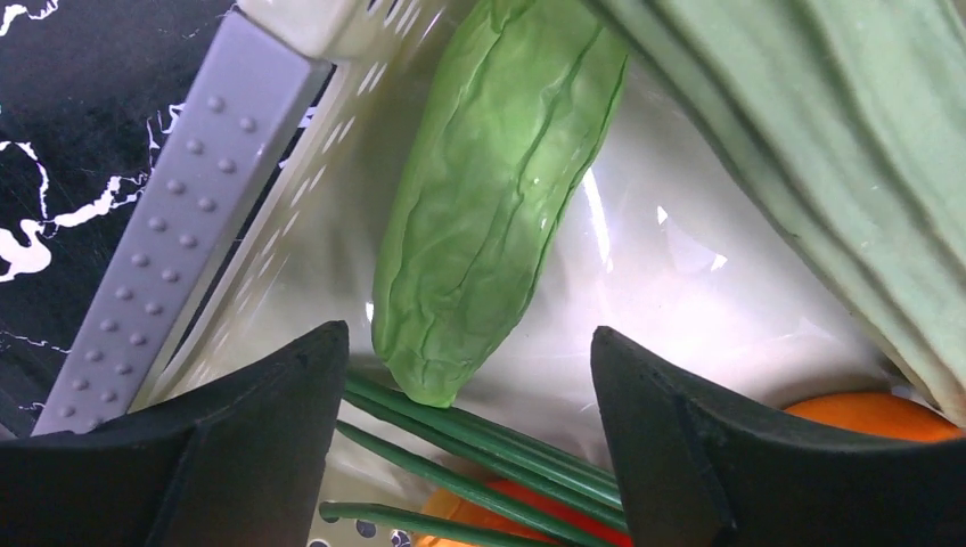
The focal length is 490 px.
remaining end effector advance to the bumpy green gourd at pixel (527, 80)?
16mm
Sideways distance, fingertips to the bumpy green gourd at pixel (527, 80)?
right 14mm
